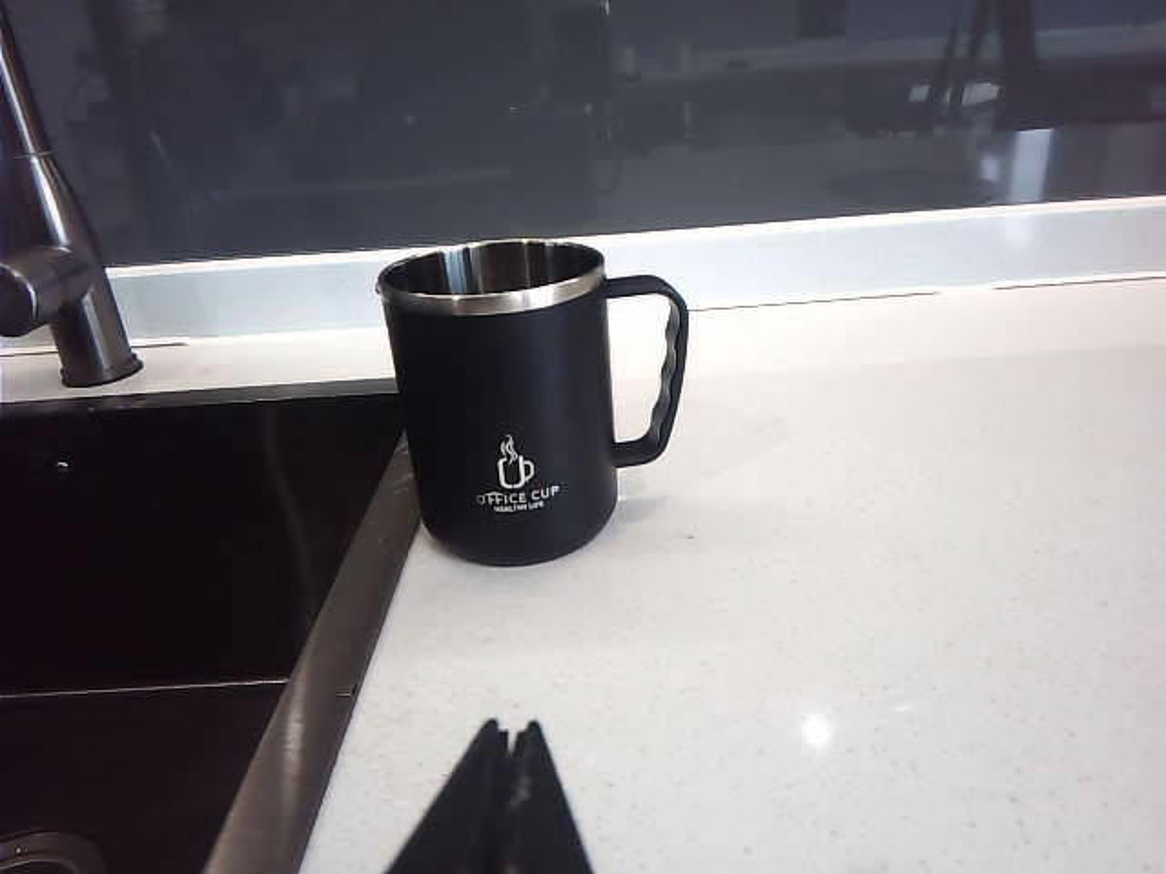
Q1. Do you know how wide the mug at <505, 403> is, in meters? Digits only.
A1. 0.114

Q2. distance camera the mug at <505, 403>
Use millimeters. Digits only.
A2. 290

